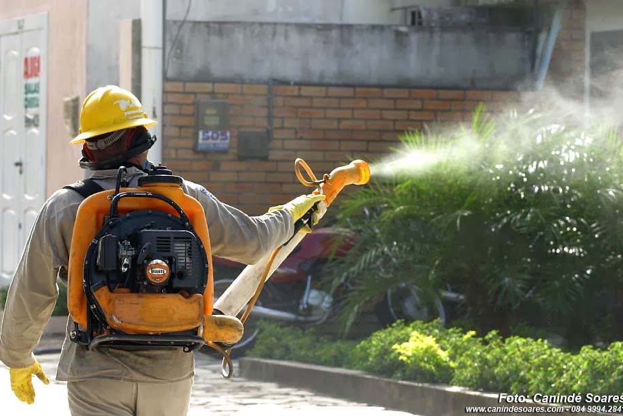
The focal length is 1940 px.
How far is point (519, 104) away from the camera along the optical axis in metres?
18.5

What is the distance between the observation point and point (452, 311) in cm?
1492

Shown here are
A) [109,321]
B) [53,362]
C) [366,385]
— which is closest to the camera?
[109,321]

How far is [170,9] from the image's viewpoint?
17714mm

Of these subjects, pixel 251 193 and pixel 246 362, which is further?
pixel 251 193

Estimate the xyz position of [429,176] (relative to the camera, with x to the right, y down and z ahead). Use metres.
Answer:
(0.86, -0.23, 14.16)

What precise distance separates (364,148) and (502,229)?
448 centimetres

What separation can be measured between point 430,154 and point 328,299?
2.07 metres

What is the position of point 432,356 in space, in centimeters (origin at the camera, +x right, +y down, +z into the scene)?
(77, 95, 1241)

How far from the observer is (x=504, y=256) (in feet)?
45.1

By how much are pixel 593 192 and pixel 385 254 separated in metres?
1.62

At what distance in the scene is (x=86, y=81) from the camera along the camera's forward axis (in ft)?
65.9

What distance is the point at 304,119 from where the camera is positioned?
706 inches

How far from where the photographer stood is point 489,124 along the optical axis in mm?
14476

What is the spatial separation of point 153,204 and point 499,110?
1255 cm

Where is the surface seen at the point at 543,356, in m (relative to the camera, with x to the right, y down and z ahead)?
(1.35, 0.87, 11.30)

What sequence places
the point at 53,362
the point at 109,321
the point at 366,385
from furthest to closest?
the point at 53,362 > the point at 366,385 > the point at 109,321

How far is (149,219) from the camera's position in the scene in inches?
236

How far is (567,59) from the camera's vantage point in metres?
18.4

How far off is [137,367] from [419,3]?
1351 centimetres

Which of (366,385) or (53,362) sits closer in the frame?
(366,385)

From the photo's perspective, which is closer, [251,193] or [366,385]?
[366,385]

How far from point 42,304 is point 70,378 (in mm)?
337
